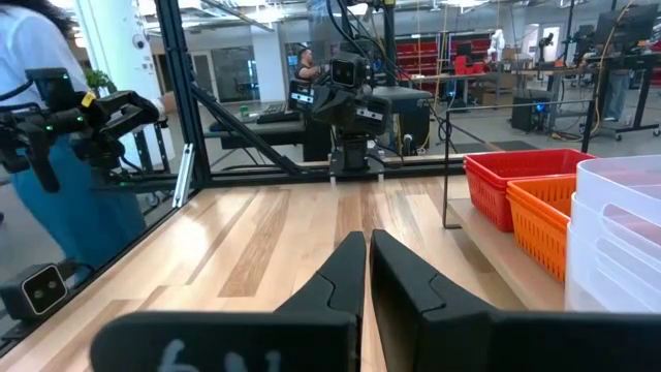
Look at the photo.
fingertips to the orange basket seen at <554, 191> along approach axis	0.246 meters
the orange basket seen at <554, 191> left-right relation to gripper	Right
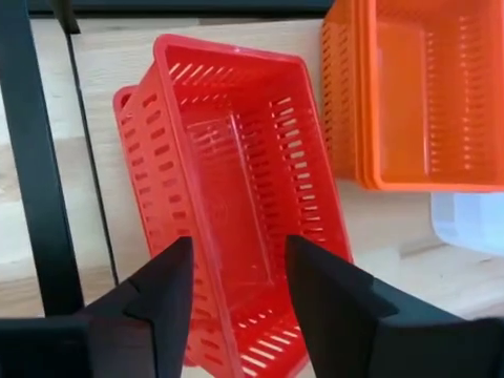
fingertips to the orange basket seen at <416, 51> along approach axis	0.228 meters
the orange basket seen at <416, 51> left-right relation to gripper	Right
